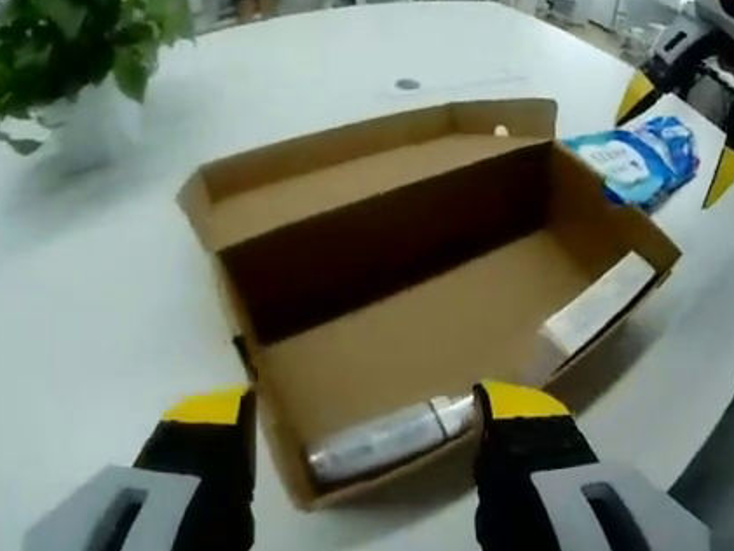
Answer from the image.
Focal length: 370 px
camera range to the metallic cylinder at (x=389, y=440) (mm): 198
spatial distance the leafy potted plant at (x=74, y=46) to the metallic cylinder at (x=389, y=440) (mm): 475
sensor-to-leafy potted plant at (x=74, y=46) distance (mm): 246
the open cardboard shoe box at (x=431, y=290) depth from viewpoint (mm): 294
deeper of the surface at (x=295, y=0) and the surface at (x=86, y=361): surface at (x=295, y=0)
distance between the surface at (x=342, y=382) and the open cardboard shoe box at (x=431, y=290) (mm): 103
